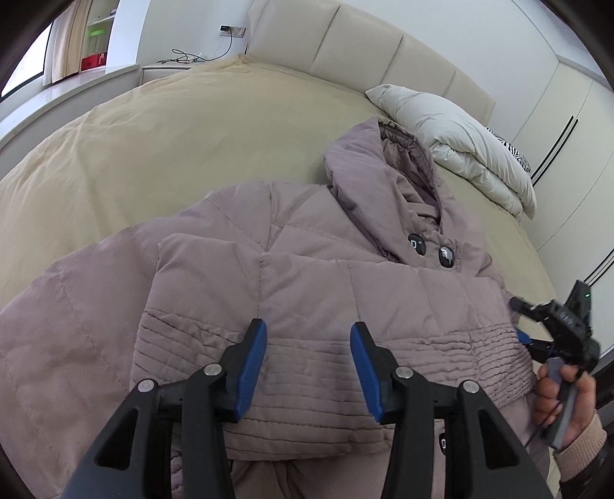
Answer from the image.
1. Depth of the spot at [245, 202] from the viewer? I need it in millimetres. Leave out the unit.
182
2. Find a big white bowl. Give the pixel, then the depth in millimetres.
not found
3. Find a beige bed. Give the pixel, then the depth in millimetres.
[161, 153], 221 mm
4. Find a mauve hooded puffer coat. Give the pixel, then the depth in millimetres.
[307, 291], 142 mm
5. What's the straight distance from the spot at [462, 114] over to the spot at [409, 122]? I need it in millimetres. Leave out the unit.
241
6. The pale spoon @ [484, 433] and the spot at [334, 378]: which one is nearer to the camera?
not in view
